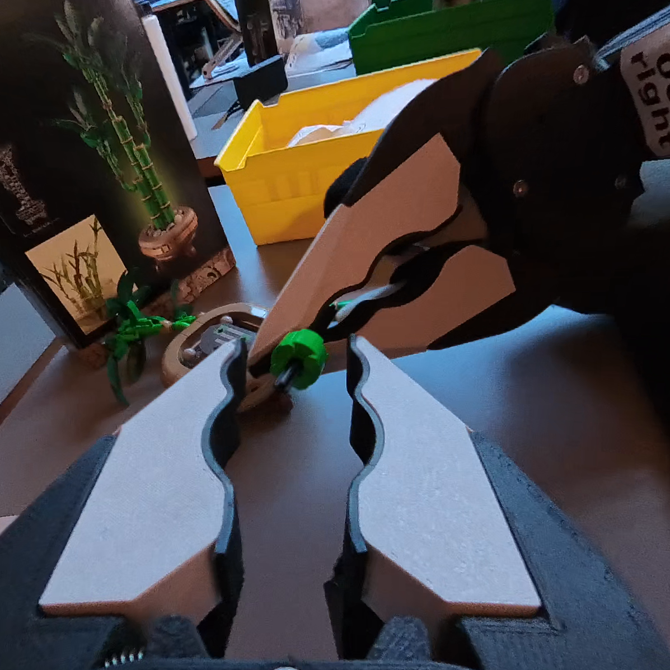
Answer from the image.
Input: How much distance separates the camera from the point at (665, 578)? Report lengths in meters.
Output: 0.211 m.
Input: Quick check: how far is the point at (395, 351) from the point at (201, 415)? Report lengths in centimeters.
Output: 8.9 cm.
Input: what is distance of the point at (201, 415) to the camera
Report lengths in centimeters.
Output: 9.5 cm.
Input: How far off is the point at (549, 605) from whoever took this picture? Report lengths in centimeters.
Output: 6.2 cm.
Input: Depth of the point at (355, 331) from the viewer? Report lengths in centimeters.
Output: 16.0 cm.
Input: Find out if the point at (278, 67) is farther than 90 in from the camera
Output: No.
